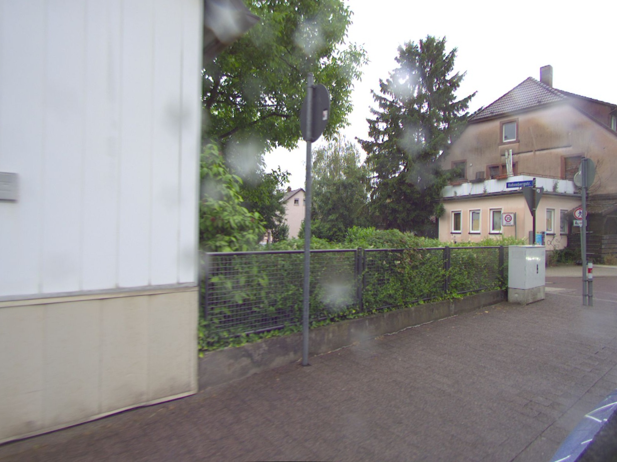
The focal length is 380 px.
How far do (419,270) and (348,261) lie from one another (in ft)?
5.05

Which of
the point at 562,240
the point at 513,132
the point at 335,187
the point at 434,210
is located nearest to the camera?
the point at 562,240

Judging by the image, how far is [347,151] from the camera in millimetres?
43947

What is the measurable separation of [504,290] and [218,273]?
607 cm

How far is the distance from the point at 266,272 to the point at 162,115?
1905mm

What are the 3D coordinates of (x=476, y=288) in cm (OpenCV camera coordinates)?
(312, 104, 733)

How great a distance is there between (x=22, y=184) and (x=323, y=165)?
43.9m

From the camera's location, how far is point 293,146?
1375cm

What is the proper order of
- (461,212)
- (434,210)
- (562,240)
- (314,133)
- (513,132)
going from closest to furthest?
(314,133), (562,240), (461,212), (434,210), (513,132)

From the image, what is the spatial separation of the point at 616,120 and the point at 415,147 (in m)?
12.1

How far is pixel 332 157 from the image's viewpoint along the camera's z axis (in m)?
45.9

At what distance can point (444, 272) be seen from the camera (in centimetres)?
647

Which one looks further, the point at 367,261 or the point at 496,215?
the point at 496,215

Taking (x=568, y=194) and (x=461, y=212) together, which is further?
(x=461, y=212)

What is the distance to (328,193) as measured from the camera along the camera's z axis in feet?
144

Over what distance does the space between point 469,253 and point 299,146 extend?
1006cm

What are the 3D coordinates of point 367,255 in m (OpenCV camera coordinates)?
(0.76, 0.31, 5.06)

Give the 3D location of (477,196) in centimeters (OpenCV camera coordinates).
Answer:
(1012, -200, 2344)

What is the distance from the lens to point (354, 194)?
42044mm

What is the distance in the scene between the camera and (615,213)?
22.6 metres

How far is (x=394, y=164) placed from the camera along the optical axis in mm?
27442

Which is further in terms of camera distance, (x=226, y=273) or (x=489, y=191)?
(x=489, y=191)

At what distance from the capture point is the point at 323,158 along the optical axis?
4718 centimetres
